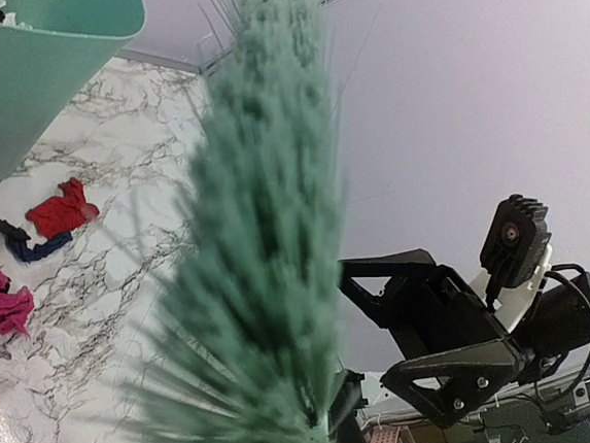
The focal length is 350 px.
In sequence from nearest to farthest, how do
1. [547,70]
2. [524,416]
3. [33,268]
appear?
[33,268], [547,70], [524,416]

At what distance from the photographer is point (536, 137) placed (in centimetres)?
56.0

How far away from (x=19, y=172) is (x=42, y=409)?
273 mm

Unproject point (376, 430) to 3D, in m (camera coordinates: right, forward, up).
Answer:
(0.218, 0.813, -0.568)

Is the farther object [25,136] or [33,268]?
[33,268]

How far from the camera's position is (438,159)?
655 mm

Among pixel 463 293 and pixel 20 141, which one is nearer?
pixel 463 293

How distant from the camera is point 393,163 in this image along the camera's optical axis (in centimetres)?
69.5

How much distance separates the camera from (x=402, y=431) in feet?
2.751

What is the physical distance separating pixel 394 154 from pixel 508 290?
0.526m

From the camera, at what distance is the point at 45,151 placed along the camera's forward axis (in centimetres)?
37.1

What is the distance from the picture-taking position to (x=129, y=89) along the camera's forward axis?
1.782 feet

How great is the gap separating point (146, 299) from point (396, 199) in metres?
0.517

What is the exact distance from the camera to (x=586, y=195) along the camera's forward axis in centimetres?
53.4

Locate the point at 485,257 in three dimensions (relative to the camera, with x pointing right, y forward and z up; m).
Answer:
(0.127, 0.207, -0.024)

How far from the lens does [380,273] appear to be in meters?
0.223

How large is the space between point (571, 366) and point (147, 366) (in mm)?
878

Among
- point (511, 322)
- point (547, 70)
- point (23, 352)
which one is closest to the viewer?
point (511, 322)

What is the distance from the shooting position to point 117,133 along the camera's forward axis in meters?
0.494

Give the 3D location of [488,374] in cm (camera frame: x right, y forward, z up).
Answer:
(10.8, 16.1, -8.6)

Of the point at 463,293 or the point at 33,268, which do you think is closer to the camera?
the point at 463,293

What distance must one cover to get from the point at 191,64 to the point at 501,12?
707 millimetres

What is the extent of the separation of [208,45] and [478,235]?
72.1 cm
